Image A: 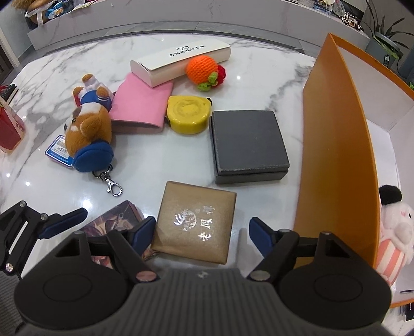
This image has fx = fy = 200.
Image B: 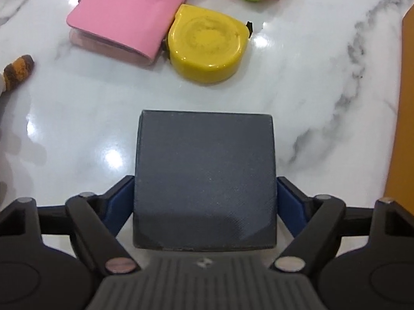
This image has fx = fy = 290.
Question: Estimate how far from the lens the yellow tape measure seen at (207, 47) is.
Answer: 7.0 inches

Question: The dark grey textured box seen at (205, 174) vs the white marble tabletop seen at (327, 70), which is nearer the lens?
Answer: the dark grey textured box

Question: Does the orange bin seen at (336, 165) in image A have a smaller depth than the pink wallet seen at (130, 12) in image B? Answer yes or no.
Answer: yes

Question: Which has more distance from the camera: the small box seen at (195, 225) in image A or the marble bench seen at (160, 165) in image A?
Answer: the marble bench

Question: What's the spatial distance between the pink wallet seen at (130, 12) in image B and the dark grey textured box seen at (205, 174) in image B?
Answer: 4.8 inches

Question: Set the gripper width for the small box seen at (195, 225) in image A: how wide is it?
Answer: 2.2 inches

